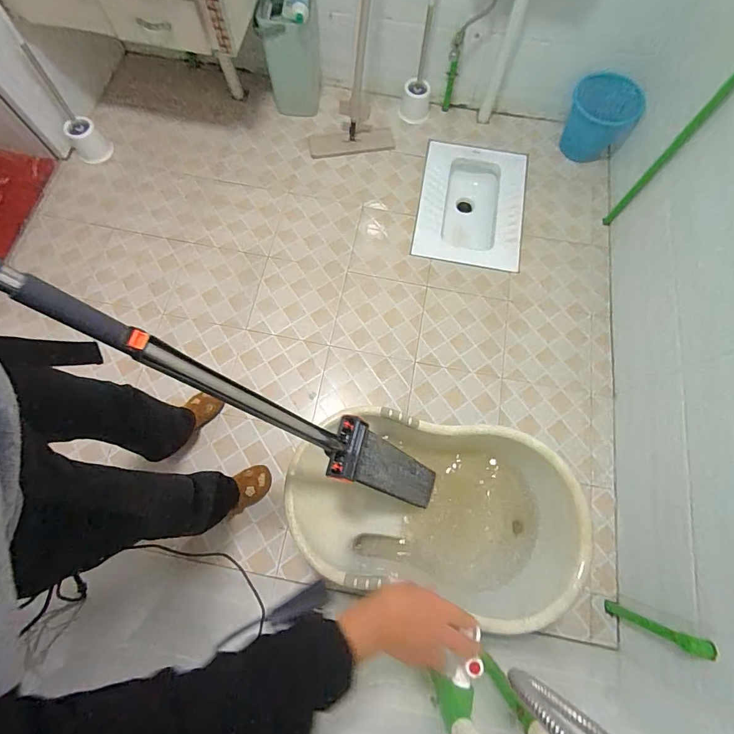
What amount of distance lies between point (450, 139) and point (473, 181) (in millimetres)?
215

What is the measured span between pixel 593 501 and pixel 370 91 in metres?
1.835

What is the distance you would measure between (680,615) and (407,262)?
4.325 ft

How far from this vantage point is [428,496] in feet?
3.754

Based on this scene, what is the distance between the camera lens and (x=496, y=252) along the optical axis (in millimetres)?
1522

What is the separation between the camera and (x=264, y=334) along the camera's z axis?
1.379m

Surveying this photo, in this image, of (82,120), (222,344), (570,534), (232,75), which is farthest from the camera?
(232,75)

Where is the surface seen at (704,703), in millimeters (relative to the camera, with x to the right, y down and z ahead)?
(736, 735, 871)

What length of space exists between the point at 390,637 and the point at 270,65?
6.201 ft

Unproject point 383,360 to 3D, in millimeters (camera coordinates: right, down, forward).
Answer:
(58, -22, 1369)

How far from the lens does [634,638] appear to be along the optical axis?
1.051 m

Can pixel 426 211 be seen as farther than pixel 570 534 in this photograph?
Yes

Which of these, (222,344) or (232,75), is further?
(232,75)

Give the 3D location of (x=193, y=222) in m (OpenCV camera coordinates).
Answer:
(-0.676, -0.564, 1.516)

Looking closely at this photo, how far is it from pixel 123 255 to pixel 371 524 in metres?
1.317

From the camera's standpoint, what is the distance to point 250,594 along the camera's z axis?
3.505 feet

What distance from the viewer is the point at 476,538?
1.136 metres

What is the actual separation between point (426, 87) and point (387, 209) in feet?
1.755

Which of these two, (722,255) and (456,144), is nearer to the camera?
(722,255)

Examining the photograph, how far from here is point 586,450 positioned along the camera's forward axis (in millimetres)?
1299

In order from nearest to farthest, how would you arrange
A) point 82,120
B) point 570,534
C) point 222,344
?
1. point 570,534
2. point 222,344
3. point 82,120

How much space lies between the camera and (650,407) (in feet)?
4.381

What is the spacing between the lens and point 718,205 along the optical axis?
1.308 meters
